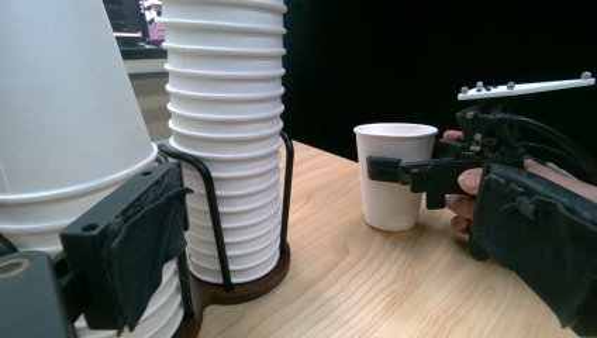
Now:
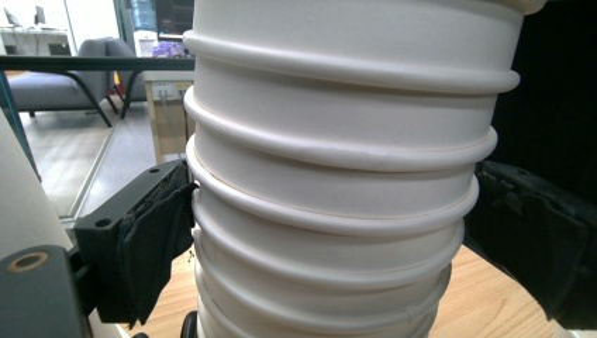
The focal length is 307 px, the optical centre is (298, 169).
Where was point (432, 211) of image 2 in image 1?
[265, 25]
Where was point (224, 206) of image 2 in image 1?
[188, 30]
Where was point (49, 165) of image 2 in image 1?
out of view
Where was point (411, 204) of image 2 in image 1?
[256, 19]
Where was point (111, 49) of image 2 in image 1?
out of view
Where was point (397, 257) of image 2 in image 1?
[256, 42]
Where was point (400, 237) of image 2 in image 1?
[255, 32]
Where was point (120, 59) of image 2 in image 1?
out of view
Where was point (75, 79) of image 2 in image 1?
out of view
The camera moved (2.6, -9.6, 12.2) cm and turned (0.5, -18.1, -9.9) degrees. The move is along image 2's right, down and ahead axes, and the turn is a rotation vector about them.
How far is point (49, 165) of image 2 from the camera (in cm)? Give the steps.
Same point in image 1: out of view, so can't triangulate
Depth by eye ~ 204.4 cm
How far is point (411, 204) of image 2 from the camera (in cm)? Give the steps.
Same point in image 1: (256, 19)
Lens distortion: small
Corrected for the turn = (256, 19) rotated by (-0.5, 18.1, 9.9) degrees = (380, 23)
Disparity in y = 23 - 204 = -181 px
Pixels from centre = 23 - 169 = -146 px
Depth = (focal length * move down - pixels from centre * move ahead) / disparity = (307 * (-9.6) - (-146) * 12.2) / (-181) = (-2947.2 - (-1781.2)) / (-181) = -1166 / (-181) = 6.4 cm
